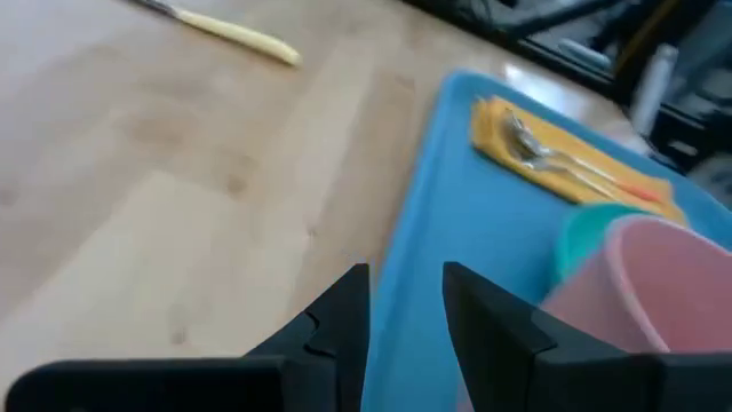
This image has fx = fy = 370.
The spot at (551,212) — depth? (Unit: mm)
310 mm or so.
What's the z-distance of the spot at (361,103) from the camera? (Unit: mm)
The camera is 326 mm from the spot at (361,103).
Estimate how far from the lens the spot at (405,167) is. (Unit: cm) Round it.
Somewhere near 28 cm.
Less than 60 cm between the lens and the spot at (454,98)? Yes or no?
Yes.
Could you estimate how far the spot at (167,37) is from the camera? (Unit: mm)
It's about 290 mm away.
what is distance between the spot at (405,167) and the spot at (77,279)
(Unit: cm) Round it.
It comes to 21 cm.
